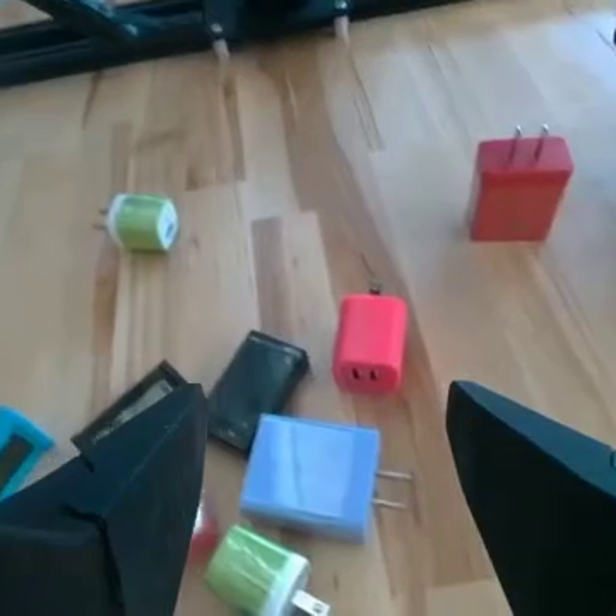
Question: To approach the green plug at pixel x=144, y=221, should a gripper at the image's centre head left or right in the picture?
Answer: Left

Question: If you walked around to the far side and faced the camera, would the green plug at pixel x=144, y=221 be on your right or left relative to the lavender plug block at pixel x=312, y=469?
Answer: Right

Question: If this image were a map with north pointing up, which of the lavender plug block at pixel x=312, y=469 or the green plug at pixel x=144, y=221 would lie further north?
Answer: The green plug

